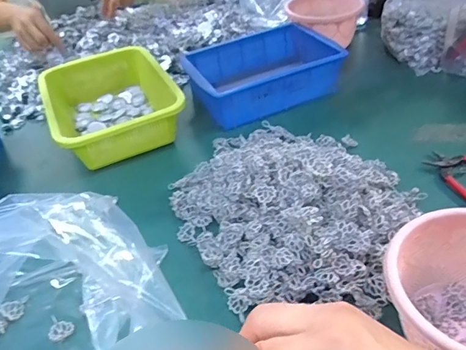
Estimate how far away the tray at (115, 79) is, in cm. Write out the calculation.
Edge pixels: (50, 134), (183, 93)
Physical size: about 23.9 cm
Size in pixels = sqrt((183 - 50)^2 + (134 - 93)^2) = 139 px
Focal length: about 430 px
Distance = focal length * physical size / size in pixels = 430 * 23.9 / 139 = 73.9 cm
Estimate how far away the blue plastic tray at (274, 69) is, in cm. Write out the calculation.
Edge pixels: (195, 96), (342, 47)
Physical size: about 27.4 cm
Size in pixels = sqrt((342 - 195)^2 + (96 - 47)^2) = 155 px
Distance = focal length * physical size / size in pixels = 430 * 27.4 / 155 = 76.0 cm
